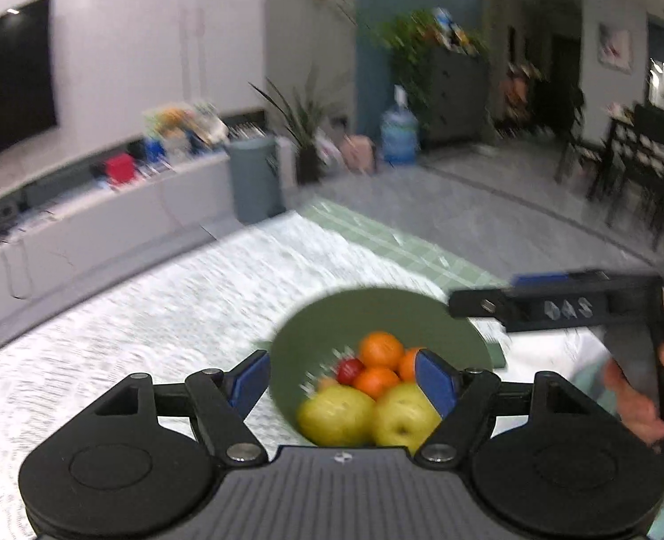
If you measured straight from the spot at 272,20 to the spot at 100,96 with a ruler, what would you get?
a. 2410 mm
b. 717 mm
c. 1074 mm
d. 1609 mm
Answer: c.
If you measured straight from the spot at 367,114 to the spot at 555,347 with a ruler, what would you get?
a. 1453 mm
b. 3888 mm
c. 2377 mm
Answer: c.
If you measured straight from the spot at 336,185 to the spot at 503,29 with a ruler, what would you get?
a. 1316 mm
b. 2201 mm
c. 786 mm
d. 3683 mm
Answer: d.
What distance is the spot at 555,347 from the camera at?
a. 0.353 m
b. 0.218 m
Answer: a.
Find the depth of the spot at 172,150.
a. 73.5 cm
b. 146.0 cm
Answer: b.
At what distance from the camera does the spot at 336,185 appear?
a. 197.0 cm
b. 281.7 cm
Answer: a.
